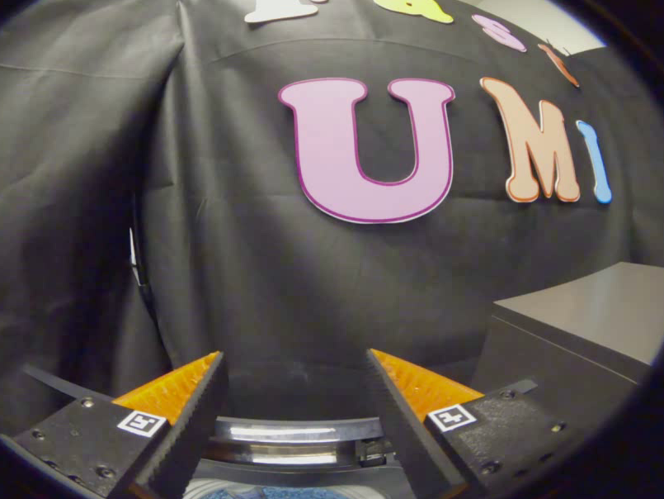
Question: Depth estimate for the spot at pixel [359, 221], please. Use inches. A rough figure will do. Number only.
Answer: 18

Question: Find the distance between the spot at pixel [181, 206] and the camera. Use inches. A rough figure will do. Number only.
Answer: 16

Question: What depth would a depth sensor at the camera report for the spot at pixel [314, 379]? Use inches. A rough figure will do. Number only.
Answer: 18

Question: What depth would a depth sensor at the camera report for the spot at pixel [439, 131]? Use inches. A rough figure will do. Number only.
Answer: 16

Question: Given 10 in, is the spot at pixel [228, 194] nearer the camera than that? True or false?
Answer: False

